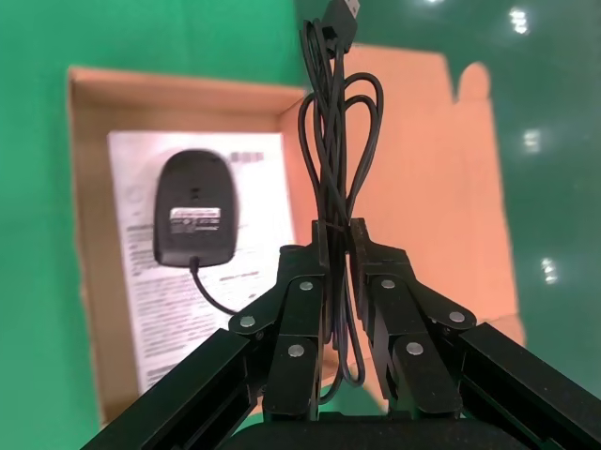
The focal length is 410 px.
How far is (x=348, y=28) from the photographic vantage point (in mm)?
153

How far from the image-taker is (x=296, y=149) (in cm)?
36.9

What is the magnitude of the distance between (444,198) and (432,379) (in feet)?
1.105

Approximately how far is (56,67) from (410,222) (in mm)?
304

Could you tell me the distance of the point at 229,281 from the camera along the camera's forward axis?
13.44 inches

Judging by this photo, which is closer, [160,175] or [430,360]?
[430,360]

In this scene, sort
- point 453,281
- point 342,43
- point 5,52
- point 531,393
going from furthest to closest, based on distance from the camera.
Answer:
point 453,281 > point 5,52 > point 342,43 > point 531,393

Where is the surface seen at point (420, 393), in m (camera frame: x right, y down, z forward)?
(0.023, 0.032, 0.076)

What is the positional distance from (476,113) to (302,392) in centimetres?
42.3

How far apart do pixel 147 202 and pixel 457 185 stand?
28.7 cm

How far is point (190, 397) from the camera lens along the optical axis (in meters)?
0.079

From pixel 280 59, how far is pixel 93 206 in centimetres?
22.0

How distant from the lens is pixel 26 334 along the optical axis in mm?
270

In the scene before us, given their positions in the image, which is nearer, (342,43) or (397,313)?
(397,313)

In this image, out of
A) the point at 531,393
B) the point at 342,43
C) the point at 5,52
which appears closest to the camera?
the point at 531,393

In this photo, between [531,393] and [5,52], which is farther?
[5,52]

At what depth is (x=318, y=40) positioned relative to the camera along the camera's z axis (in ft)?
0.493

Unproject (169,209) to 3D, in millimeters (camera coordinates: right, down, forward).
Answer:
(-97, -11, 307)

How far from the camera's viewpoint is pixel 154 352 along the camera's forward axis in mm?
305

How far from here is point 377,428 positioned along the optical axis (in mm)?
65

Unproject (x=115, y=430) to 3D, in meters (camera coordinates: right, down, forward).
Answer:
(-0.033, 0.036, 0.072)

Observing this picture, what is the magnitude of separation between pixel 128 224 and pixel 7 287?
0.274ft

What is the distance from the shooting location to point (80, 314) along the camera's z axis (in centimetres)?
28.7
